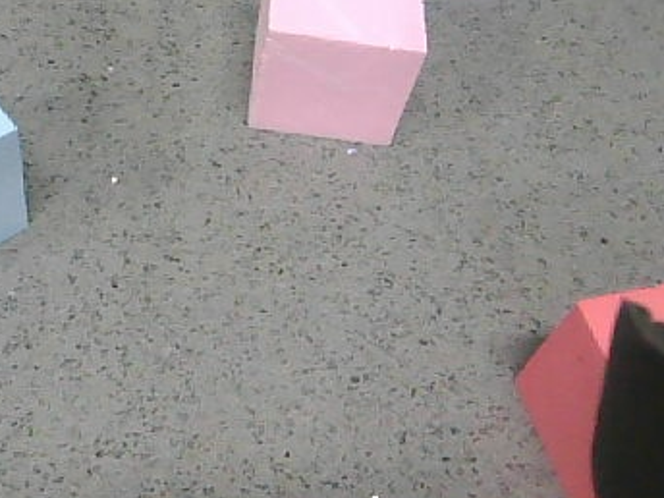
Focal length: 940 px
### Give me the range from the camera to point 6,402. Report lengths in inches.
approx. 12.5 inches

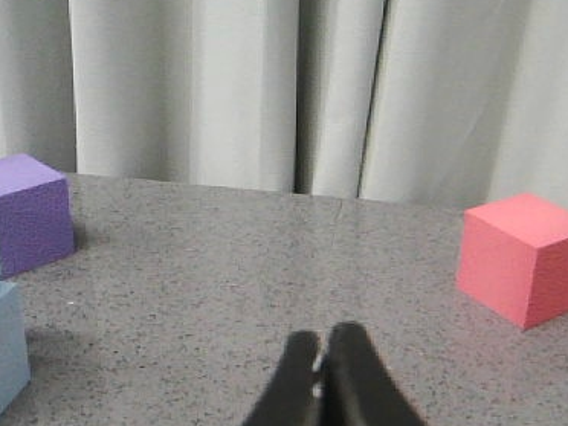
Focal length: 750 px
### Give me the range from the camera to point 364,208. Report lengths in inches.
approx. 24.9 inches

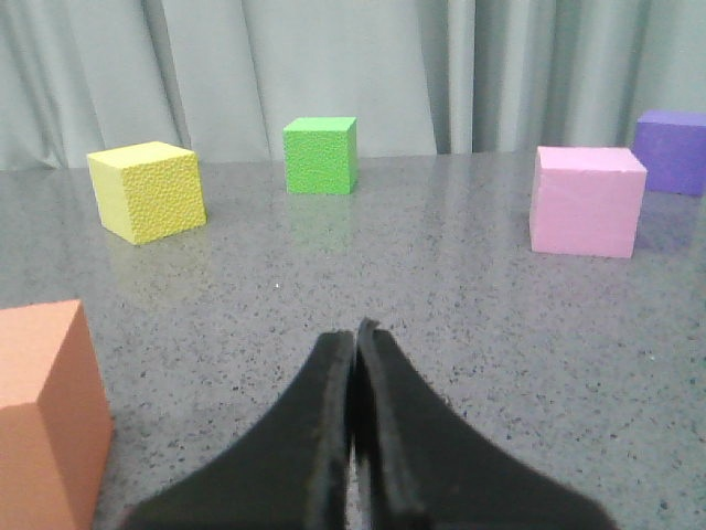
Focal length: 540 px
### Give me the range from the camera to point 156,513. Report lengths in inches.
approx. 2.2 inches

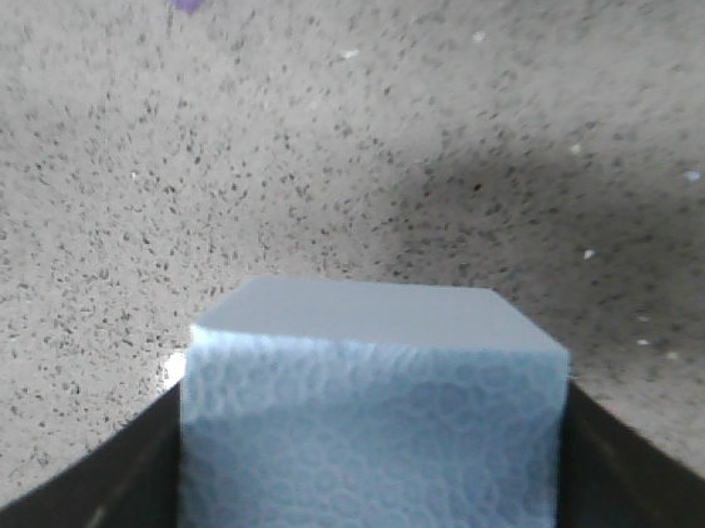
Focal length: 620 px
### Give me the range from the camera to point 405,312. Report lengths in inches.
approx. 4.6 inches

